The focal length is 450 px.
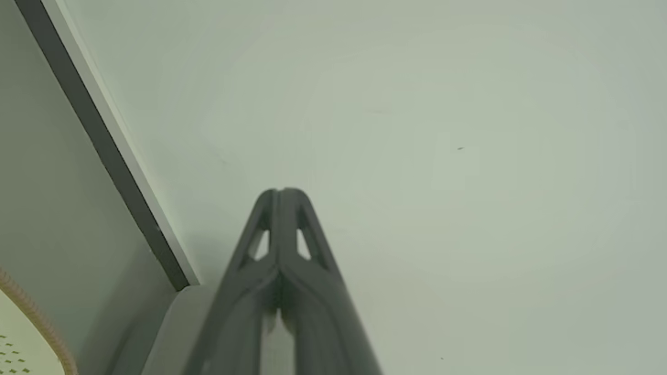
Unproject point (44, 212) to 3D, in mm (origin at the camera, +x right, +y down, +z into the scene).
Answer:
(-420, 37, 592)

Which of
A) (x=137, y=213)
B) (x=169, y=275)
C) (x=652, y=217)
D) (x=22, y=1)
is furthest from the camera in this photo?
(x=169, y=275)

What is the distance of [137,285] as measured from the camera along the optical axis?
0.794 meters

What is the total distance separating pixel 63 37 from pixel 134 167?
0.225 m

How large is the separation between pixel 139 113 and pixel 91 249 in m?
0.244

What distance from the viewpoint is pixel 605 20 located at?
1.909ft

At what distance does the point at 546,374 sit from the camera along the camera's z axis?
2.821 ft

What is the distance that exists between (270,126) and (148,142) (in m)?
0.199

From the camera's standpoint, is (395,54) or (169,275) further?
(169,275)

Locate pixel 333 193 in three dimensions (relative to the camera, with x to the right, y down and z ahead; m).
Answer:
(0.001, 0.010, 0.741)

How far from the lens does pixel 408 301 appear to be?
87.6cm

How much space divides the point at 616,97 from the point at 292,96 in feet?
1.372

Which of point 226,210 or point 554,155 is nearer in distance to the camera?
point 554,155

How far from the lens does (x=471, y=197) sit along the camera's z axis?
0.751m

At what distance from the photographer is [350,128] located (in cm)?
67.3

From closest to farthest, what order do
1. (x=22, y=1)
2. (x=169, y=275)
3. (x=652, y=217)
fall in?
(x=22, y=1) → (x=652, y=217) → (x=169, y=275)

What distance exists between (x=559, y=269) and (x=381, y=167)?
0.322 meters

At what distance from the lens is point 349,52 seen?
1.990 ft

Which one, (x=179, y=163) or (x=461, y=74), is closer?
(x=461, y=74)

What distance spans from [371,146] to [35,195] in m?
0.504

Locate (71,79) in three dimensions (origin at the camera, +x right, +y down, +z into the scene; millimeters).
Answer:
(-385, -162, 605)

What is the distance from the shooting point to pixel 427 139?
689 millimetres

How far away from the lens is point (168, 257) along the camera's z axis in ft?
2.683
